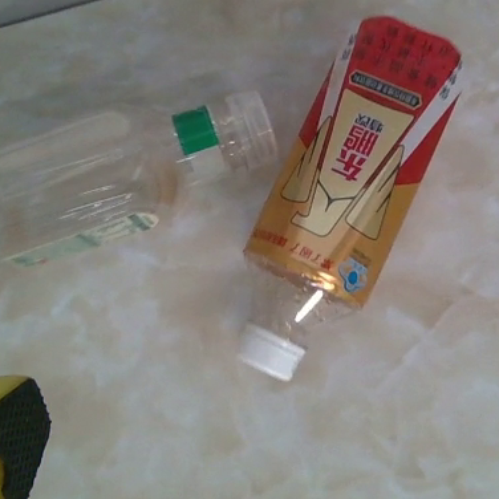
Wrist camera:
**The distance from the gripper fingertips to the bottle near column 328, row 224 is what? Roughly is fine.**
The bottle near column 328, row 224 lies roughly 6 in from the fingertips.

